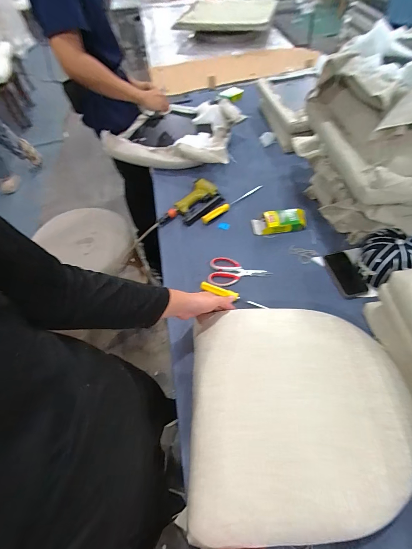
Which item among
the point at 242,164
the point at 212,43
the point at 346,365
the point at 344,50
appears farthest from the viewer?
the point at 212,43

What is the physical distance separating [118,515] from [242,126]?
4.357ft

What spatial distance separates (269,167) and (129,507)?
116.4 centimetres

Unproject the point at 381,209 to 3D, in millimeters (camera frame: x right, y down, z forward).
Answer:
(503, -185, 765)

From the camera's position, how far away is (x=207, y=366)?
604 mm

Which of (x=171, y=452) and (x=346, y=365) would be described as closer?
(x=346, y=365)

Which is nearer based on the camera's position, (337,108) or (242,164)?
(337,108)

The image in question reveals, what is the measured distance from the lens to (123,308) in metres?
0.496

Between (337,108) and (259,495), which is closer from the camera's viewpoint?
(259,495)

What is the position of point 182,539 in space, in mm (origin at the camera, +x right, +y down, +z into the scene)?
(-90, 1042, 1027)

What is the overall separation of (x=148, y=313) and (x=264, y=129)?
113.4 centimetres

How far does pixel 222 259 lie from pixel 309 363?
0.421 m

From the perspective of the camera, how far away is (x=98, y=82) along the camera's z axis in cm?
112.5

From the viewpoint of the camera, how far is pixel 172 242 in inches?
38.33

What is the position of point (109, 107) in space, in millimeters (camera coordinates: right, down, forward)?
(-399, -696, 1246)

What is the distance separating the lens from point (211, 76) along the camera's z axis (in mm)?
1728

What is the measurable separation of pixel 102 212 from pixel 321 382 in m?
1.242

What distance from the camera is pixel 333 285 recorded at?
0.791 metres

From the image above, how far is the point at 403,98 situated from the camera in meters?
0.547

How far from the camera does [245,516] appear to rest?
439mm

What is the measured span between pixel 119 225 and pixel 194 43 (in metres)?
1.934

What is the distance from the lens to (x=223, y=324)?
0.667m

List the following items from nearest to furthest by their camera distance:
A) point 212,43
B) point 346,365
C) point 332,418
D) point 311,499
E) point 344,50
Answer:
point 311,499 < point 332,418 < point 346,365 < point 344,50 < point 212,43
